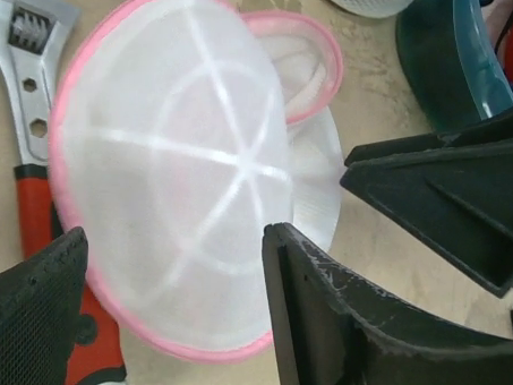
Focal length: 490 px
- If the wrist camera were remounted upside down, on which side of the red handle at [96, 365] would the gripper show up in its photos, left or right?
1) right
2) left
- 2
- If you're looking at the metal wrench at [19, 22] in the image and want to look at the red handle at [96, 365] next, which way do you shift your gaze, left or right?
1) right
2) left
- 1
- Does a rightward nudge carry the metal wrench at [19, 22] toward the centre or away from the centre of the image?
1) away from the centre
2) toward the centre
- 2
